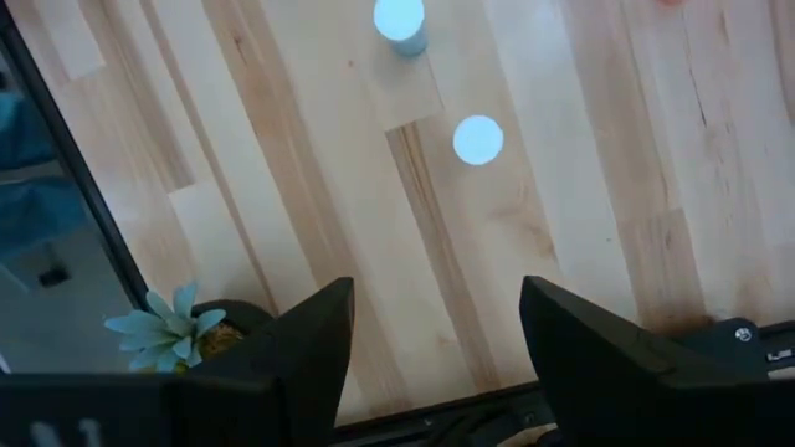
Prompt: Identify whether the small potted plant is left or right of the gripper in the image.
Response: left

